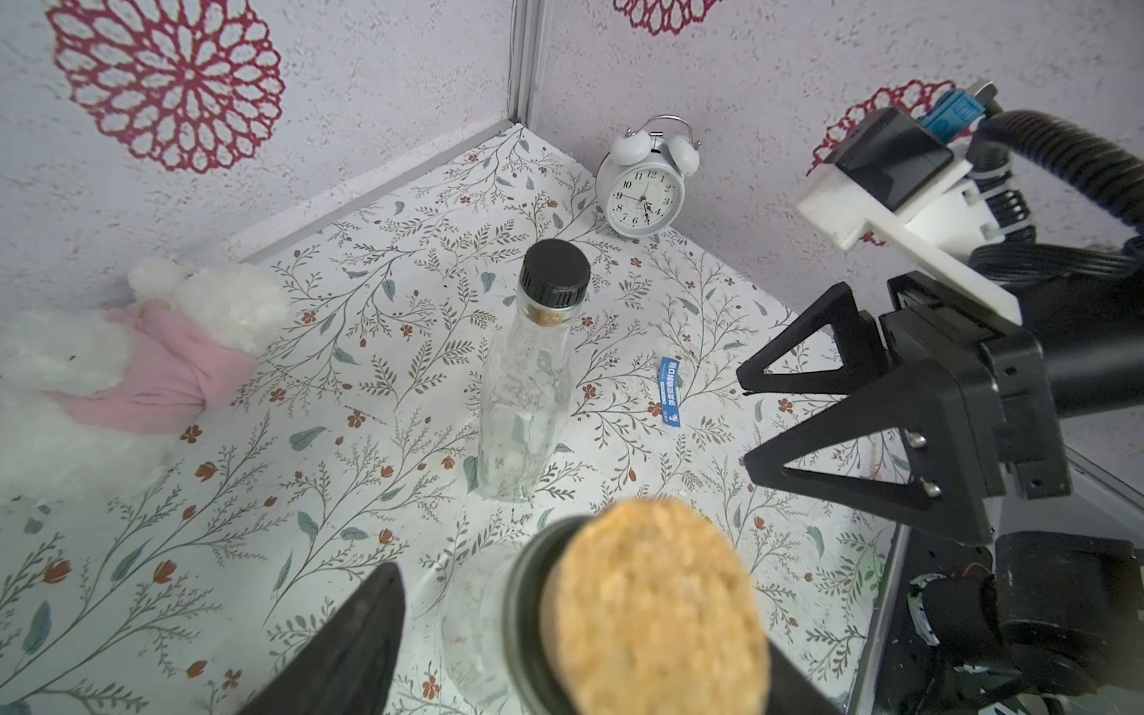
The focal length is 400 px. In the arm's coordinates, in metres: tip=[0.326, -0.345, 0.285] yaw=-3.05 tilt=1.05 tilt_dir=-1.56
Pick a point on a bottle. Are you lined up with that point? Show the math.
Bottle: at (526, 383)
Spot straight below the gripper: (501, 615)
Error right in the image ≈ 0.001 m
Error up in the image ≈ 0.094 m
Image right, in the arm's axes = (cos(yaw), sin(yaw)) = (cos(-3.05), sin(-3.05)) = (-0.996, -0.091)
Image up, in the arm's axes = (-sin(yaw), cos(yaw)) = (0.091, -0.996)
Move = error right × image right + error up × image up = 0.001 × (-0.996, -0.091) + 0.094 × (0.091, -0.996) = (0.008, -0.094) m
New position = tip + move = (0.326, -0.345) + (0.008, -0.094) = (0.334, -0.439) m
Length of the move = √(0.008² + (-0.094)²) = 0.094 m
Lined up (within 0.02 m)? 0.094 ≥ 0.02, so no
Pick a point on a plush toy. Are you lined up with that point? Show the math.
Plush toy: at (109, 378)
Spot straight below the gripper: (501, 615)
Error right in the image ≈ -0.256 m
Error up in the image ≈ 0.116 m
Image right, in the arm's axes = (cos(yaw), sin(yaw)) = (cos(-3.05), sin(-3.05)) = (-0.996, -0.091)
Image up, in the arm's axes = (-sin(yaw), cos(yaw)) = (0.091, -0.996)
Move = error right × image right + error up × image up = -0.256 × (-0.996, -0.091) + 0.116 × (0.091, -0.996) = (0.266, -0.092) m
New position = tip + move = (0.326, -0.345) + (0.266, -0.092) = (0.592, -0.437) m
Length of the move = √(0.266² + (-0.092)²) = 0.281 m
Lined up (within 0.02 m)? 0.281 ≥ 0.02, so no
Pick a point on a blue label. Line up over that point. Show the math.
Blue label: at (669, 366)
Spot straight below the gripper: (501, 615)
Error right in the image ≈ 0.181 m
Error up in the image ≈ 0.229 m
Image right, in the arm's axes = (cos(yaw), sin(yaw)) = (cos(-3.05), sin(-3.05)) = (-0.996, -0.091)
Image up, in the arm's axes = (-sin(yaw), cos(yaw)) = (0.091, -0.996)
Move = error right × image right + error up × image up = 0.181 × (-0.996, -0.091) + 0.229 × (0.091, -0.996) = (-0.159, -0.245) m
New position = tip + move = (0.326, -0.345) + (-0.159, -0.245) = (0.167, -0.590) m
Length of the move = √((-0.159)² + (-0.245)²) = 0.292 m
Lined up to begin with (within 0.02 m)? 0.292 ≥ 0.02, so no
